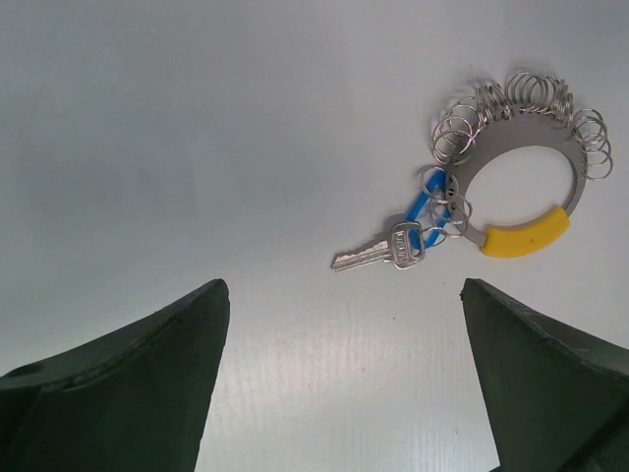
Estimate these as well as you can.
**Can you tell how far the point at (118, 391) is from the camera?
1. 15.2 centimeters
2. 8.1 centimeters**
2.

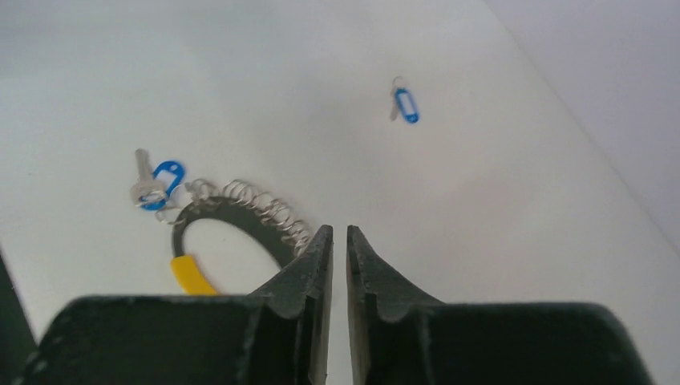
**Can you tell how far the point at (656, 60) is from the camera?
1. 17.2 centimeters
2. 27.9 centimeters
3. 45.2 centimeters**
3.

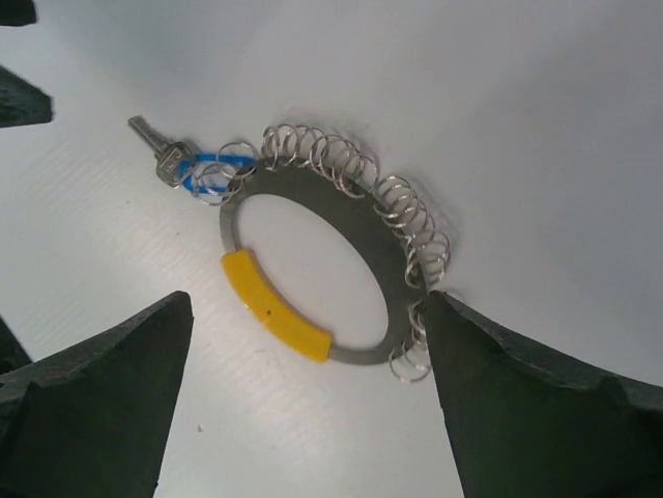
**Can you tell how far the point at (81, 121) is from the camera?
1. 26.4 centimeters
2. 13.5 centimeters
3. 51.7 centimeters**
1.

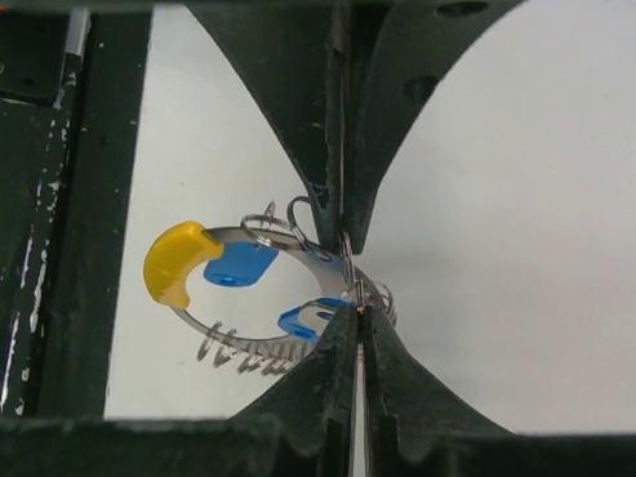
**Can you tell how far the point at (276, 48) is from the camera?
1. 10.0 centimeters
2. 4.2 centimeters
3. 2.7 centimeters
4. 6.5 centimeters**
1.

